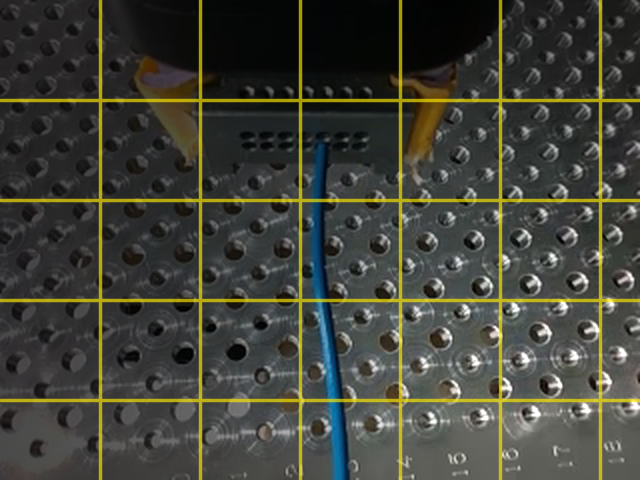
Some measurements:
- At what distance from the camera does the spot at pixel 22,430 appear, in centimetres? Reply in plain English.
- The depth at the spot at pixel 22,430 is 22 cm.
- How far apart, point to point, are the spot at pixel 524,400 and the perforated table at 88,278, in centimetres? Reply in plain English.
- The distance of the spot at pixel 524,400 from the perforated table at 88,278 is about 17 cm.
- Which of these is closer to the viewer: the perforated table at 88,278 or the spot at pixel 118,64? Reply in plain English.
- For the perforated table at 88,278 versus the spot at pixel 118,64, closer to the camera is the perforated table at 88,278.
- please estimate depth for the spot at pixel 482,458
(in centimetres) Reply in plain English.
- The range from the camera to the spot at pixel 482,458 is 23 cm.
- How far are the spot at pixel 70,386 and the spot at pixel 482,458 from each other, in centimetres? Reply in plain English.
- The spot at pixel 70,386 and the spot at pixel 482,458 are 15 cm apart.
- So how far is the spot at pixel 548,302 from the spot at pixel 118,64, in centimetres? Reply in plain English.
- The real-world distance between the spot at pixel 548,302 and the spot at pixel 118,64 is approximately 21 cm.
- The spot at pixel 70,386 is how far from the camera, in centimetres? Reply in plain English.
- The camera is separated from the spot at pixel 70,386 by 22 cm.
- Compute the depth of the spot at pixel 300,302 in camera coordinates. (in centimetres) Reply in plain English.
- Looking through the camera, the spot at pixel 300,302 is about 24 cm away.
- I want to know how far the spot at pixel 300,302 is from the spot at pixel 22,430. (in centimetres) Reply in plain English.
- The spot at pixel 300,302 and the spot at pixel 22,430 sit about 11 cm from each other.
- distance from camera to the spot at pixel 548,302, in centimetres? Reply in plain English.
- The camera's distance to the spot at pixel 548,302 comes out to 25 cm.
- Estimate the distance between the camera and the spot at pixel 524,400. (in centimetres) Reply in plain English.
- Looking through the camera, the spot at pixel 524,400 is about 23 cm away.
